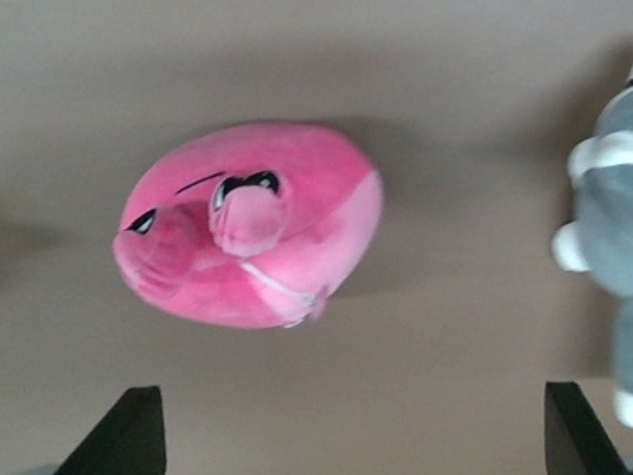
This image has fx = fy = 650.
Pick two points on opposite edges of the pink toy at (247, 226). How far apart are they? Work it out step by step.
True size ≈ 17.1 cm
Edges: (121, 226), (376, 226)
Size in the image = 376 - 121 = 255 px
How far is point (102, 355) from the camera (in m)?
0.58
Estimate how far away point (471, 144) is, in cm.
52.4
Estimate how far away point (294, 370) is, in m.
0.58
